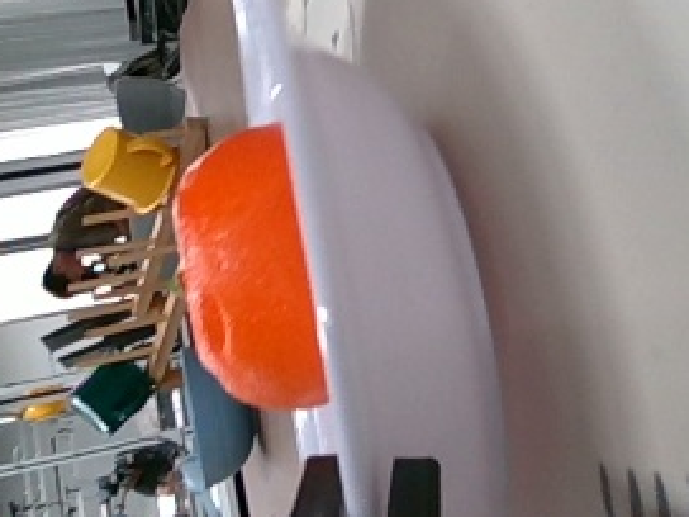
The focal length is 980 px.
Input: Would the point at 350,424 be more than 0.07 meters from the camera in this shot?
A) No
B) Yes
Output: B)
